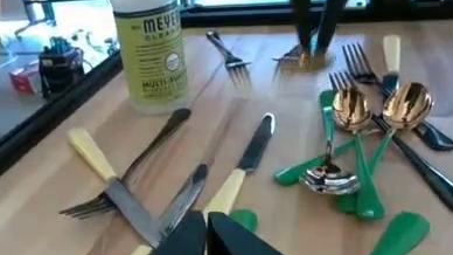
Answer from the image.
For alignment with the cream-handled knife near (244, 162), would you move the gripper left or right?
Right.

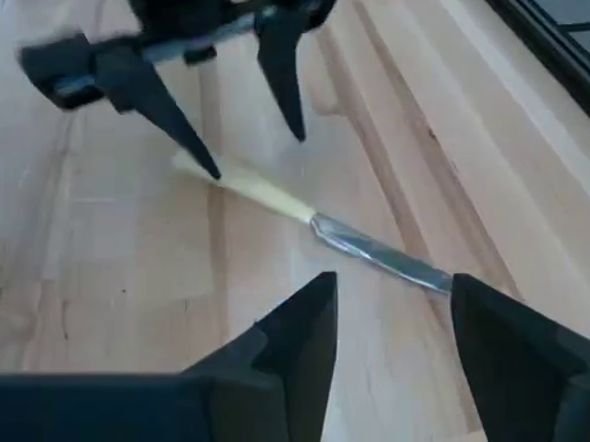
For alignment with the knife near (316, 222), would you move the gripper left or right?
Left.

